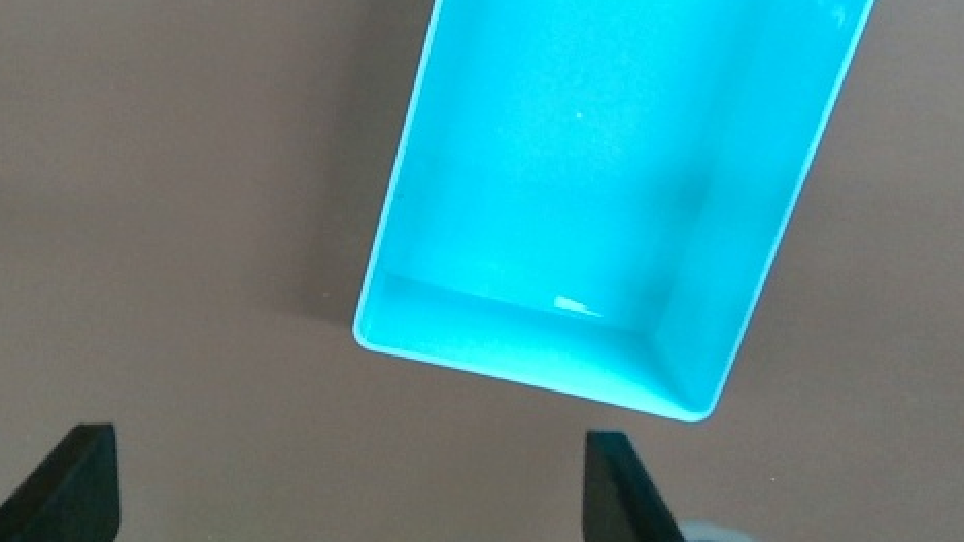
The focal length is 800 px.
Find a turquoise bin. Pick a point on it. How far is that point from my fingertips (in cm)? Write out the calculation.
Where the fingertips would meet: pixel (357, 448), depth ≈ 16.4 cm
Turquoise bin: pixel (645, 29), depth ≈ 54.8 cm
Ahead = object depth - fingertip depth = 54.8 - 16.4 = 38.4 cm
Right of the fingertips ≈ 17.3 cm
Down from the fingertips ≈ -14.8 cm
Straight-line distance = √(ahead² + right² + down²) = √(38.4² + 17.3² + (-14.8)²) = 44.6 cm
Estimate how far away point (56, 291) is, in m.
0.60
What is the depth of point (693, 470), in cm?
63.9
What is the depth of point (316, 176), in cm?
57.8
